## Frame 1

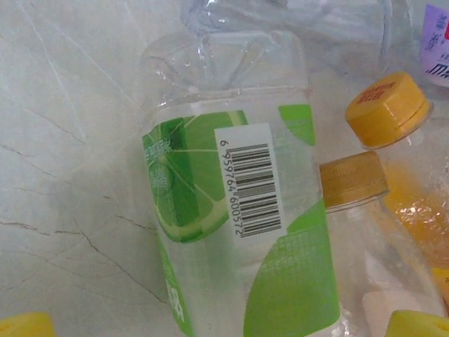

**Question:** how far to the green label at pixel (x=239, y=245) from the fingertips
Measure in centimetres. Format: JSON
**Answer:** {"value_cm": 2.4}

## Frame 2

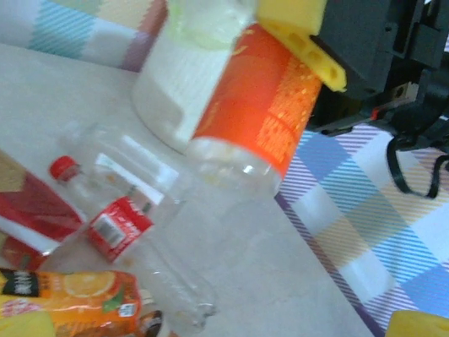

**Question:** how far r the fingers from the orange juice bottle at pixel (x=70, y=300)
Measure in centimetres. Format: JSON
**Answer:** {"value_cm": 21.0}

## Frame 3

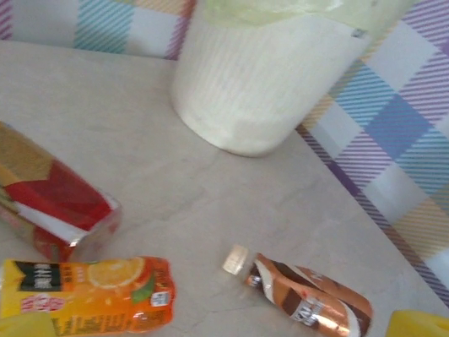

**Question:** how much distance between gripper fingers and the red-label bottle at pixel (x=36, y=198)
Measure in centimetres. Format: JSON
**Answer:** {"value_cm": 22.3}

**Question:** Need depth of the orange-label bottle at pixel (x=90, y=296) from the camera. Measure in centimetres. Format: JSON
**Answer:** {"value_cm": 23.4}

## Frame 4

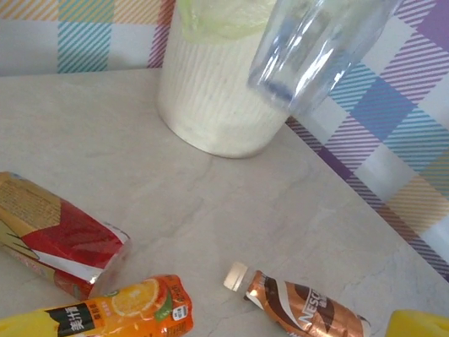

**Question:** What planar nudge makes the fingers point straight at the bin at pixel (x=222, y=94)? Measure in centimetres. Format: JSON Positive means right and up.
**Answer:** {"right_cm": 0.7, "up_cm": 0.8}

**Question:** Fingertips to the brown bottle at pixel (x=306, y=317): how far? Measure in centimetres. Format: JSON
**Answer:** {"value_cm": 28.4}

